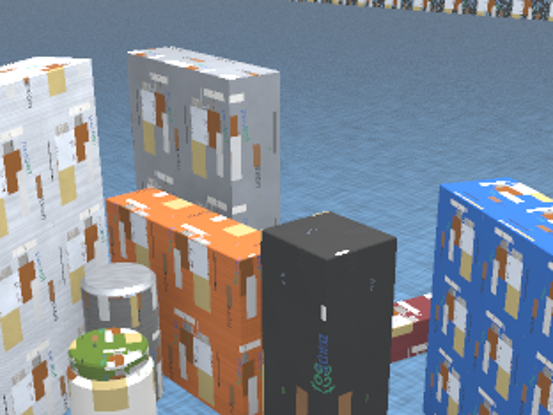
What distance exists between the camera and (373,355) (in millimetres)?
622

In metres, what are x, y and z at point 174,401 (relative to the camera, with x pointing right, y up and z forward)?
(-0.093, -0.177, 0.743)

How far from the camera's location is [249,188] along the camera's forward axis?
2.510 feet

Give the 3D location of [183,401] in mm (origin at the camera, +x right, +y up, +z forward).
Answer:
(-85, -177, 743)

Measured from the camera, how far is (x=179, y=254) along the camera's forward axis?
0.713m

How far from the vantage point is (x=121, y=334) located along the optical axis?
0.662 m

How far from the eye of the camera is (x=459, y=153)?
1518mm

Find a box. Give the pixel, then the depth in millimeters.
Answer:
[199, 295], 704 millimeters

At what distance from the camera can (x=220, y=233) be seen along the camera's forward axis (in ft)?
2.310

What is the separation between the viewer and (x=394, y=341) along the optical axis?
80.2 centimetres

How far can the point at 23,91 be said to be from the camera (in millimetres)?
625
